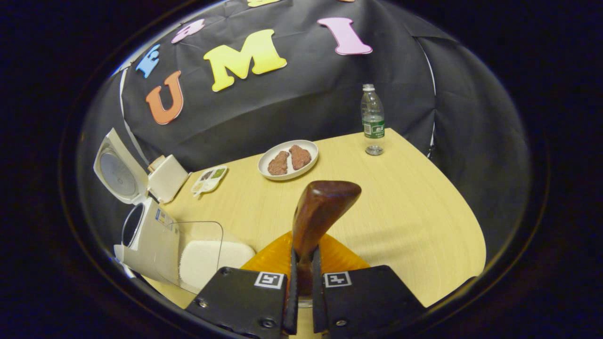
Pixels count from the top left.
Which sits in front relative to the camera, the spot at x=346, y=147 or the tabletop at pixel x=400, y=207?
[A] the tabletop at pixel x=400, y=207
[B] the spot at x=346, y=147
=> A
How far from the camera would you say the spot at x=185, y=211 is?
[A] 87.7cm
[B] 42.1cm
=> B
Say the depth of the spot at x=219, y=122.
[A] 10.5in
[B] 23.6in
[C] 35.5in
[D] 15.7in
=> B
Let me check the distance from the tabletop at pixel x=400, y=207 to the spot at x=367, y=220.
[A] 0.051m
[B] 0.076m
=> B
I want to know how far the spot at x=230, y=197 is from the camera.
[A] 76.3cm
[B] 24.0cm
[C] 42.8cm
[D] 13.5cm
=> C
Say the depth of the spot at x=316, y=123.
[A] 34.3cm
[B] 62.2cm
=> B
